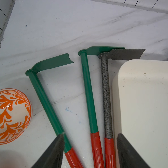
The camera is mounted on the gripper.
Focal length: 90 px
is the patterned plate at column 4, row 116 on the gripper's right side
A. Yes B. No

B.

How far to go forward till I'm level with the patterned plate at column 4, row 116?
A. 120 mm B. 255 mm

A.

